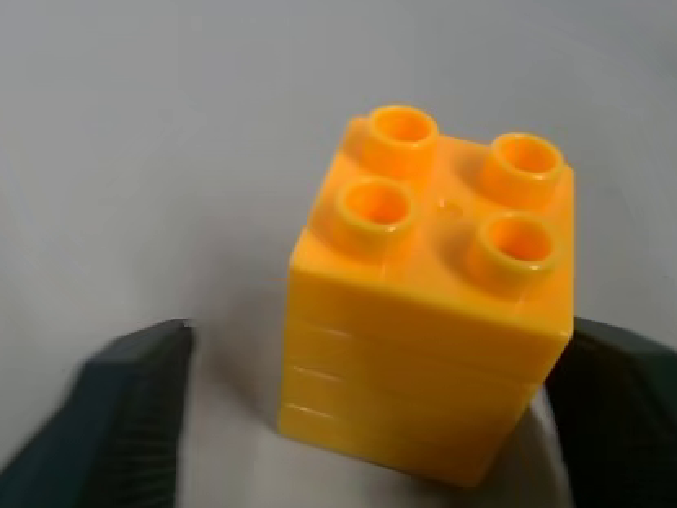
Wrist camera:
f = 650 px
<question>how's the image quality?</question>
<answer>Soft and a bit blurry, especially near the bottom corners</answer>
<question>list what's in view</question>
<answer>An orange toy block with four round studs on top, two dark gripper fingers and a plain grey surface.</answer>
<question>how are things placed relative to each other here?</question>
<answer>The orange studded block is on a grey surface, between the two dark gripper fingers.</answer>
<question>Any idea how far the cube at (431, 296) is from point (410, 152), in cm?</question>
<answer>about 2.1 cm</answer>
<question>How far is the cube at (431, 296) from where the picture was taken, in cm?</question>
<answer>about 7.3 cm</answer>
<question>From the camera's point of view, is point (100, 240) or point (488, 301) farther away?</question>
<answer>point (100, 240)</answer>
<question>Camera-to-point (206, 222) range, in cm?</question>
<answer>about 12.1 cm</answer>
